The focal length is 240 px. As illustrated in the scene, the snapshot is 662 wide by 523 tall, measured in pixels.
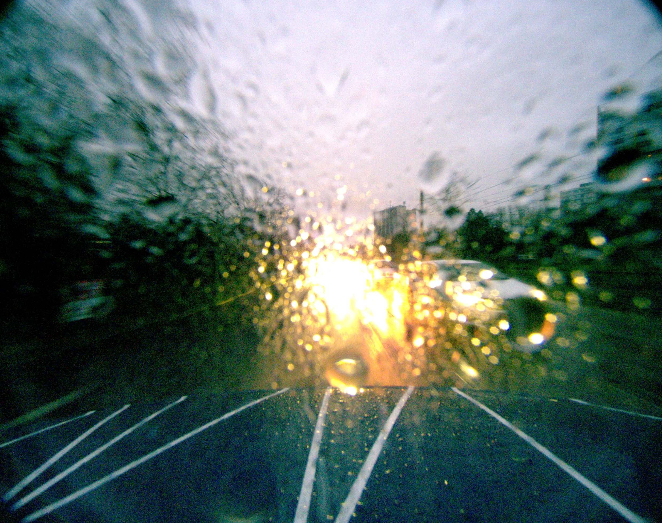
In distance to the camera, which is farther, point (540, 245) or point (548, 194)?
point (540, 245)

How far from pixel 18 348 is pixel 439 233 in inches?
2018

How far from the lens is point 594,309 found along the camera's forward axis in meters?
6.93

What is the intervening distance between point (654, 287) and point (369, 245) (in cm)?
4729

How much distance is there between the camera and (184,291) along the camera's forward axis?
12371mm

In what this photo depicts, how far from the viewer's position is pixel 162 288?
11669mm

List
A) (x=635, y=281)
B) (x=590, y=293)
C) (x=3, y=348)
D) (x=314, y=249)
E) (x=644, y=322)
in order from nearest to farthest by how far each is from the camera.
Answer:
1. (x=3, y=348)
2. (x=644, y=322)
3. (x=590, y=293)
4. (x=635, y=281)
5. (x=314, y=249)

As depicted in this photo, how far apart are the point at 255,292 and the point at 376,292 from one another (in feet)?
24.3

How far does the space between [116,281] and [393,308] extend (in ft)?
37.1

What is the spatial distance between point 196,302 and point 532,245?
55242 millimetres

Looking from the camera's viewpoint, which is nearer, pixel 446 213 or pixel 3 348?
pixel 3 348

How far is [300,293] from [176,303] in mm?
5625

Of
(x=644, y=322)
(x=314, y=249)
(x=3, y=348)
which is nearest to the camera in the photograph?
(x=3, y=348)

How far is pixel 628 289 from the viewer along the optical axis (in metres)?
11.2

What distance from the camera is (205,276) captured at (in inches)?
666

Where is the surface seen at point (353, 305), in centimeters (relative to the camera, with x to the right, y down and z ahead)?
(87, 170, 926)

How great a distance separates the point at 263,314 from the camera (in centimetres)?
813

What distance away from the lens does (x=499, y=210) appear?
195 ft

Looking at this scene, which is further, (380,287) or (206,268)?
(206,268)

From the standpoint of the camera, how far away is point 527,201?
5555cm

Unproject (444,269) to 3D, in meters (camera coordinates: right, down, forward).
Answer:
(3.35, 0.22, 7.16)

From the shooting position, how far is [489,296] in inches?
214

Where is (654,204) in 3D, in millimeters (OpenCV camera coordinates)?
(50498, -8911, 38238)
